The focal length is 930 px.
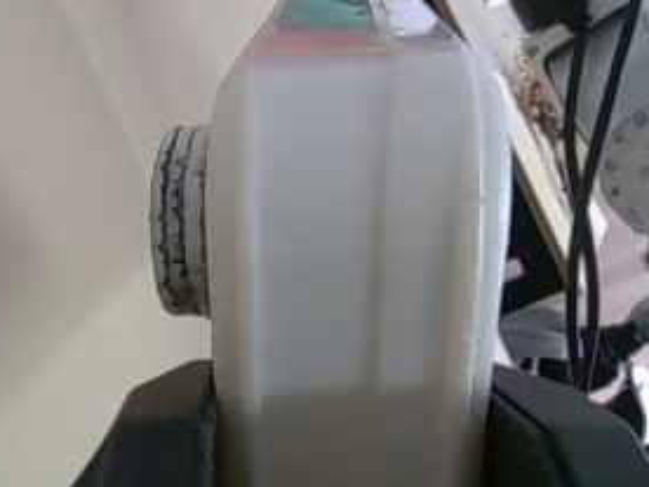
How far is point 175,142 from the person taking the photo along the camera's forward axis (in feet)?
0.338

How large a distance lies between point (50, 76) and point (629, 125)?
9.68 inches

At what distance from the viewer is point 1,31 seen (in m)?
0.246

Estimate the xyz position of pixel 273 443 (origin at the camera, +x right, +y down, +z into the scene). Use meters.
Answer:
(-0.005, 0.018, 0.083)

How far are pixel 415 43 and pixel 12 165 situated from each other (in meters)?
0.164

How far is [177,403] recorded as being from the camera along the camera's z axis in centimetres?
8.2

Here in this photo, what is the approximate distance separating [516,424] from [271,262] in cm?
2.5

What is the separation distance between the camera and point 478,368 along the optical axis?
3.23 inches

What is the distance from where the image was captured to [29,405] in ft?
0.645

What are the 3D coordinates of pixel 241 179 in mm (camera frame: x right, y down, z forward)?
(-7, -5, 81)

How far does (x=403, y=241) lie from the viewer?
0.263ft

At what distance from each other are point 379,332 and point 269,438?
14 millimetres

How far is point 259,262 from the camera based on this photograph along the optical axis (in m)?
0.080

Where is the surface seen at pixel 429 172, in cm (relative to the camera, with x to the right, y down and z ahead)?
(0.9, -0.6, 8.0)

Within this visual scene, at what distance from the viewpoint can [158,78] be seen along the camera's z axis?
0.326m

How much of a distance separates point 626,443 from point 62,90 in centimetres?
21.9

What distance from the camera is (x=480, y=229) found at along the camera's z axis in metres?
0.080
